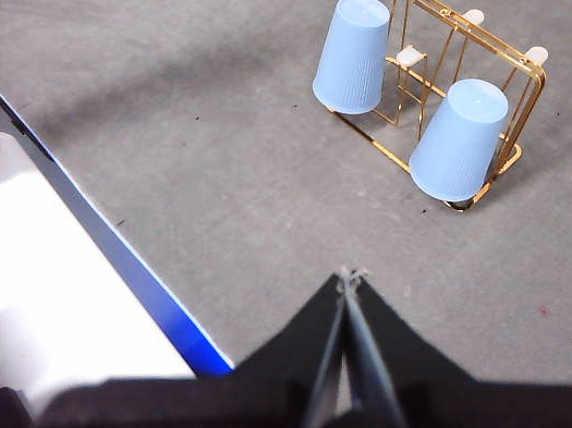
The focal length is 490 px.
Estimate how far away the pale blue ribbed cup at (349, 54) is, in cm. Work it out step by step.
True span ≈ 6.3 cm
Edges: (323, 51), (384, 58)
Span in pixels = sqrt((384 - 323)^2 + (58 - 51)^2) = 61 px
Distance from the camera = focal length * true span / span in pixels = 490 * 6.3 / 61 = 50.6 cm
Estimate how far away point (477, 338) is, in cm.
47.6
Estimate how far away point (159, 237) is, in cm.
51.1
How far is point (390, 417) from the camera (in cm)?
7.7
